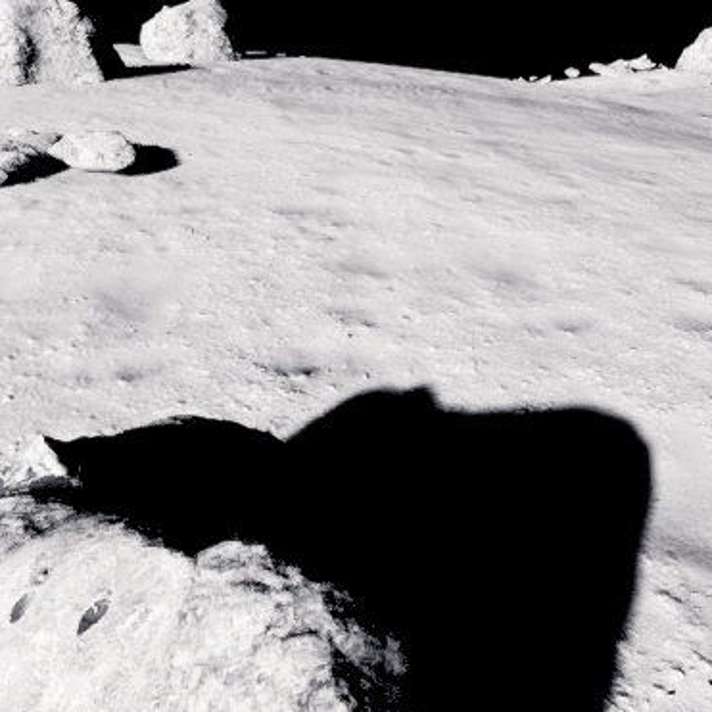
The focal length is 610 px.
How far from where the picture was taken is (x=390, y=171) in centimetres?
1109

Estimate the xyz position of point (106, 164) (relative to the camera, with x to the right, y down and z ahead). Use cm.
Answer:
(-383, -302, 1065)

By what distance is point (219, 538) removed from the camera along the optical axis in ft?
6.04

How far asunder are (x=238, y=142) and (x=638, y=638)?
11.8 m

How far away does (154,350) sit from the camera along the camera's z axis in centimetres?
617

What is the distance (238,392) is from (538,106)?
51.5ft

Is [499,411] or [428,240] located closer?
[499,411]

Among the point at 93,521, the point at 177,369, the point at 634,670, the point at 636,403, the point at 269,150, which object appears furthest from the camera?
the point at 269,150

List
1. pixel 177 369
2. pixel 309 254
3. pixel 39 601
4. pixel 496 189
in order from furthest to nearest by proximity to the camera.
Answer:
1. pixel 496 189
2. pixel 309 254
3. pixel 177 369
4. pixel 39 601

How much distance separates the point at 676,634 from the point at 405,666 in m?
2.65

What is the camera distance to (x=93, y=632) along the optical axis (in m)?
1.63

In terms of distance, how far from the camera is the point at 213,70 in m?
21.5

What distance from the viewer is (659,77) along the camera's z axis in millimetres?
37731

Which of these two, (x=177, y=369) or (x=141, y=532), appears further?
(x=177, y=369)

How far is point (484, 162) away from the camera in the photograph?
11.7 m

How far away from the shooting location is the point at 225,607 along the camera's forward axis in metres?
1.44

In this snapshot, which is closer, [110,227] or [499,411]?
[499,411]

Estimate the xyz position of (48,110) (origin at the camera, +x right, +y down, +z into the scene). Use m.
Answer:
(-6.76, -5.53, 15.51)

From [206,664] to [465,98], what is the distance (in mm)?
19053

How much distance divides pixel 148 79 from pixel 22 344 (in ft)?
50.6

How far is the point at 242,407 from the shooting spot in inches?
209

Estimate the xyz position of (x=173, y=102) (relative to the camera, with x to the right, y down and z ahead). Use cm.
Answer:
(-431, -620, 1632)

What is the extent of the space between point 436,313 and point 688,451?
2950 mm
